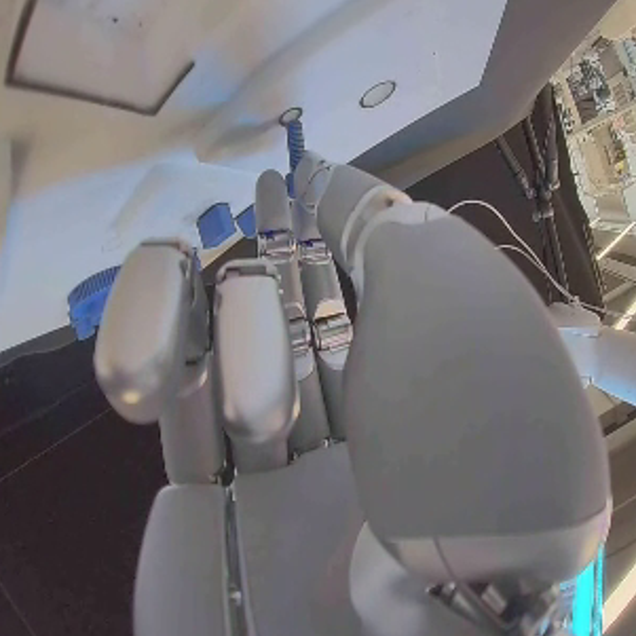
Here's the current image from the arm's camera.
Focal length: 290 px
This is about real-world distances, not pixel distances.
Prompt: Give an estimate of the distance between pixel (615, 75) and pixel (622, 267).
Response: 230.1cm.

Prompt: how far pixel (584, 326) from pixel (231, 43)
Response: 51.5cm.

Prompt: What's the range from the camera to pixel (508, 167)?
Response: 53.2cm.

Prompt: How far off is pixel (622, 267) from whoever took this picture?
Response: 248.4cm.

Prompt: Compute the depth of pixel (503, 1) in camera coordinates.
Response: 8.3cm.

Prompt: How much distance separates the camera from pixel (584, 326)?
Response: 32.0cm.

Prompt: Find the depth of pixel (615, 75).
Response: 135.3cm.

